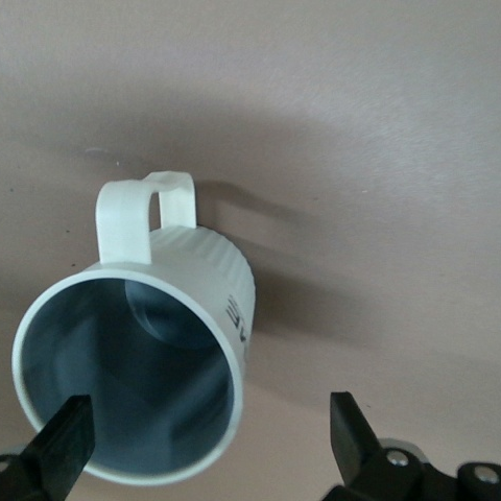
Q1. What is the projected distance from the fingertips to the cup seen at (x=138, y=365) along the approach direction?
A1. The cup seen at (x=138, y=365): 4.1 centimetres.

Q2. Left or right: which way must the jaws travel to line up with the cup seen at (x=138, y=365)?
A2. For the cup seen at (x=138, y=365), it's left.

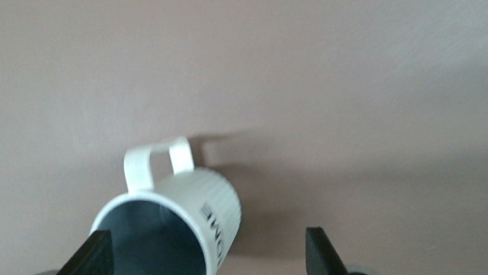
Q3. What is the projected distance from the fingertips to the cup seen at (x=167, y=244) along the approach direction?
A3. The cup seen at (x=167, y=244): 8.6 centimetres.

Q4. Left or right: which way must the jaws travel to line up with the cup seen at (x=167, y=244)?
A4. For the cup seen at (x=167, y=244), it's left.

